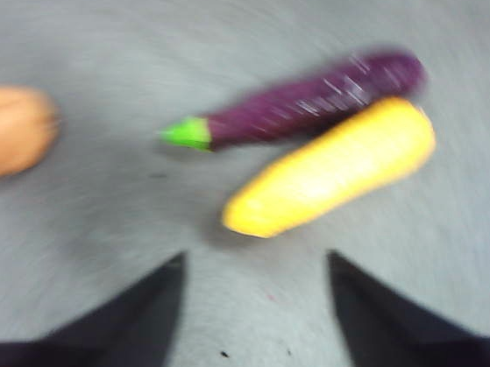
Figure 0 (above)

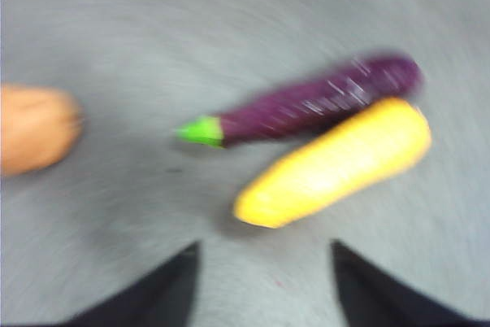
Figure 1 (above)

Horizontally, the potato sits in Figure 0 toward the left.
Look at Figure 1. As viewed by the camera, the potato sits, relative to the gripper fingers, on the left.
